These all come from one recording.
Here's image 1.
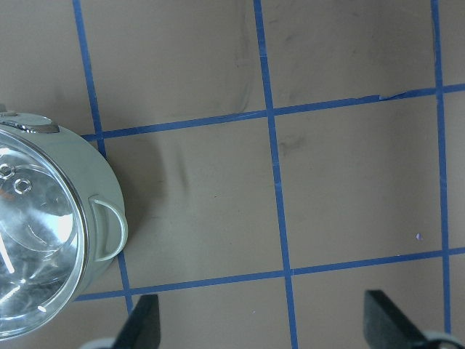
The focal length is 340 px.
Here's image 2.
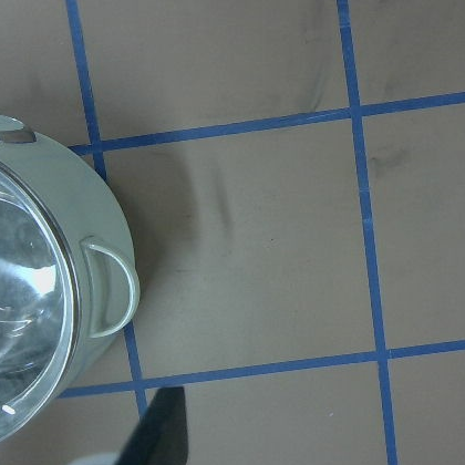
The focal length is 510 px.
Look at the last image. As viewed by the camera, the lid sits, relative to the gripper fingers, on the left.
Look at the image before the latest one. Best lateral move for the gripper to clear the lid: right.
